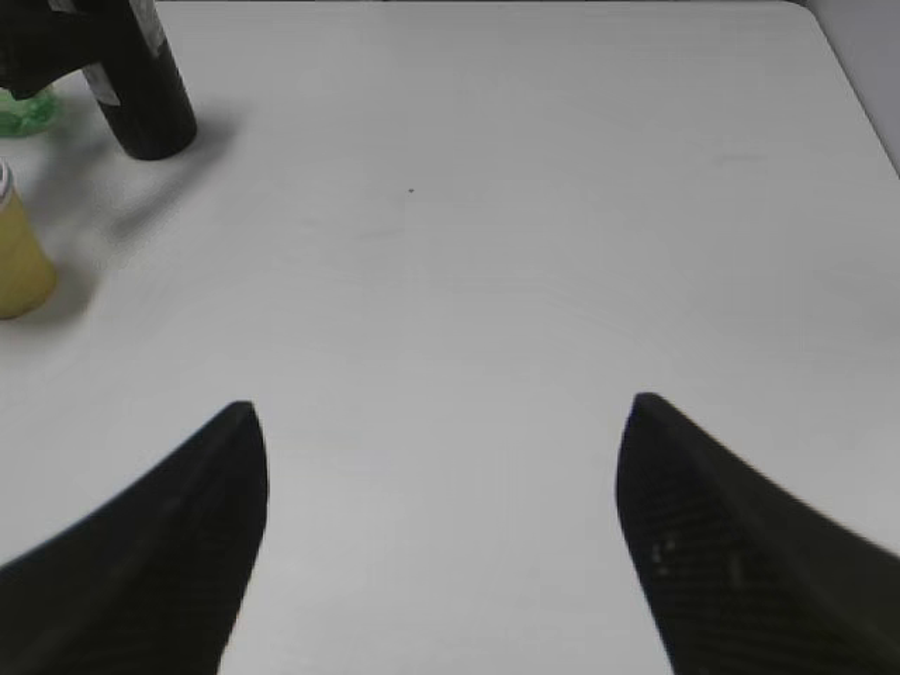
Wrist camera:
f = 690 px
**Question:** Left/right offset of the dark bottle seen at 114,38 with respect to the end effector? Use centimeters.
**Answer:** Left by 20.4 centimeters

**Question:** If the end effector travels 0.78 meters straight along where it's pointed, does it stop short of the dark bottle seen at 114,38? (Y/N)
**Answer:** N

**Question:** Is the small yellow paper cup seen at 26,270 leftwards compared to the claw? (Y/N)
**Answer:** Y

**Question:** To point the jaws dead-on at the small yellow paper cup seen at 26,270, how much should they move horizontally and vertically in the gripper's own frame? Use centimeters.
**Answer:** Left by 24.3 centimeters, down by 7.4 centimeters

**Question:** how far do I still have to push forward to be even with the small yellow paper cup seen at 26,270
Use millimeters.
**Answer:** 291 millimeters

